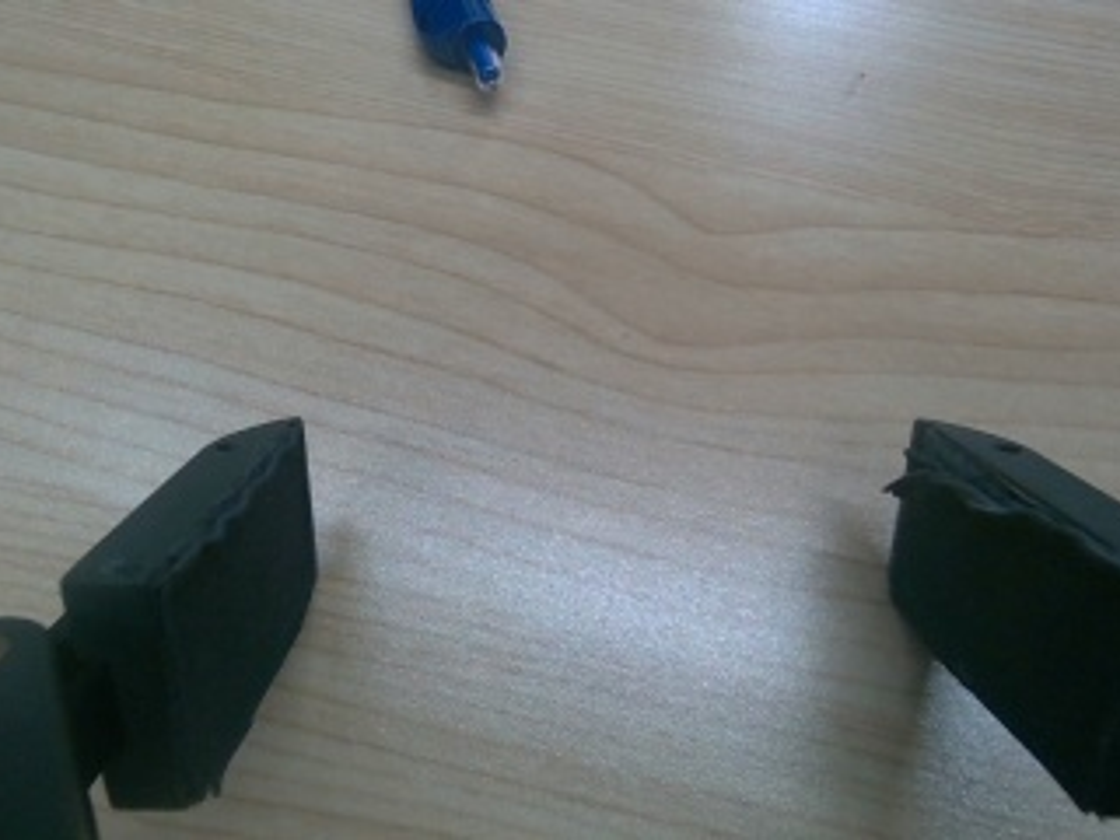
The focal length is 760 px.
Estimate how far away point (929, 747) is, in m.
0.095
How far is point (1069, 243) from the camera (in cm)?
13.2
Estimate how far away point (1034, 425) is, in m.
0.116
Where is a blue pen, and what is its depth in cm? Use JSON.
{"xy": [463, 43], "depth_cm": 14.8}
